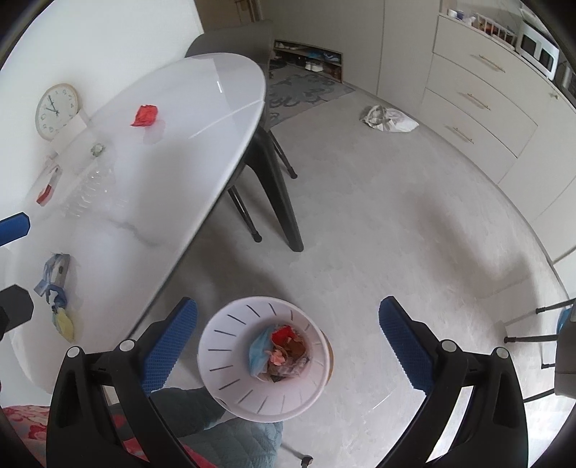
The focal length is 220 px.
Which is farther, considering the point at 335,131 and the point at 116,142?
the point at 335,131

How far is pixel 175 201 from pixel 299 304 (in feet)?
2.545

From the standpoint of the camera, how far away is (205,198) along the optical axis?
0.828ft

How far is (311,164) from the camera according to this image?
1.258m

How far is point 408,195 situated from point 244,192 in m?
0.928

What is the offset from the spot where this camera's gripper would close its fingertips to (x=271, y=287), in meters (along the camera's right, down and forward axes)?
(-0.071, 0.190, 0.846)

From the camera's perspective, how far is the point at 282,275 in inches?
39.19

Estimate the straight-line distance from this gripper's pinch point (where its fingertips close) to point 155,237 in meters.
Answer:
0.198

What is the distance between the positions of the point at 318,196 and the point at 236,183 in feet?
1.605

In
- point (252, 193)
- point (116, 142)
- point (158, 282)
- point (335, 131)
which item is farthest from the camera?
point (335, 131)

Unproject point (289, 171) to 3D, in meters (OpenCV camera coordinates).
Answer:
(0.011, -0.373, 1.225)

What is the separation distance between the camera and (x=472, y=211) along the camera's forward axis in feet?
3.264

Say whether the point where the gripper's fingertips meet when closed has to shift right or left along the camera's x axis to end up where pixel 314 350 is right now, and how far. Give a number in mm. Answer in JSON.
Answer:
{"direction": "right", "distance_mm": 62}

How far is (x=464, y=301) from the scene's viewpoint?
0.804 m

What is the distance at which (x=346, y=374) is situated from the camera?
0.771 meters

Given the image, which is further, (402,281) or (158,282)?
(402,281)

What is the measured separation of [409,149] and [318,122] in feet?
2.185

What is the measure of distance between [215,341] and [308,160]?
1125 mm

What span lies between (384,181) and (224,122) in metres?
1.068

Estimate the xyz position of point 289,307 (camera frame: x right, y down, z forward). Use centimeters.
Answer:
(0.3, 14.1, 42.8)

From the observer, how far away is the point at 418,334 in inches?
2.81

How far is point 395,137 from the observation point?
1.302m

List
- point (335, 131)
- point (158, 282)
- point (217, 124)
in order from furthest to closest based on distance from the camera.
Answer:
point (335, 131), point (217, 124), point (158, 282)

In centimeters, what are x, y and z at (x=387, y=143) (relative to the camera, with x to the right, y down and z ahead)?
(66.6, -62.5, 128.0)

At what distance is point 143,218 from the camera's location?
0.831ft

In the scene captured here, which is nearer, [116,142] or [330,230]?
[116,142]

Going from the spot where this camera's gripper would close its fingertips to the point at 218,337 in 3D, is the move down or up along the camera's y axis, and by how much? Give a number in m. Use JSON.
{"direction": "down", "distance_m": 0.186}
